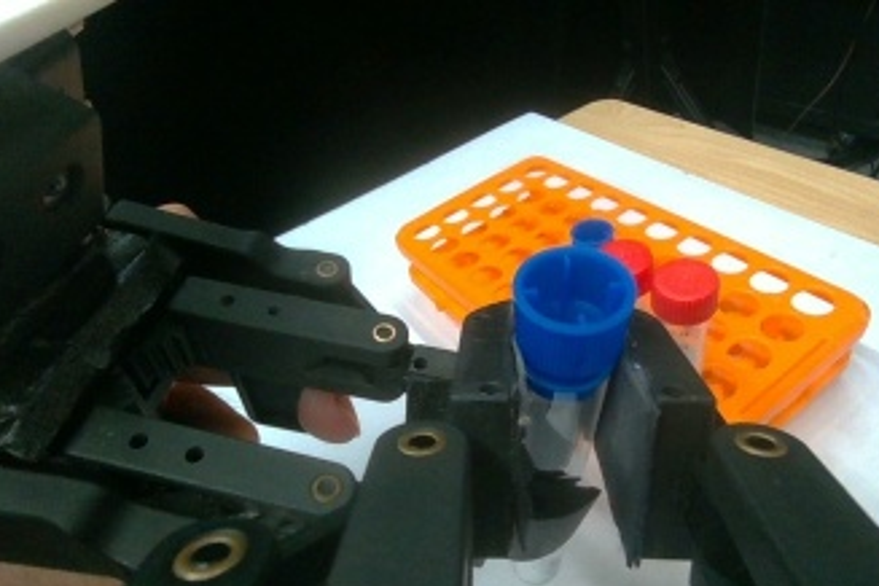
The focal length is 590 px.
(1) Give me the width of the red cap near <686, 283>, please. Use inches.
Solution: approx. 0.7 inches
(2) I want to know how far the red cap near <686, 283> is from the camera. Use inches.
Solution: approx. 7.1 inches
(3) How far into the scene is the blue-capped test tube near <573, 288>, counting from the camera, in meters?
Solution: approx. 0.076 meters
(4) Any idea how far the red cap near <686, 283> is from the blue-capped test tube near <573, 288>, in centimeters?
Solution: approx. 11.6 centimeters
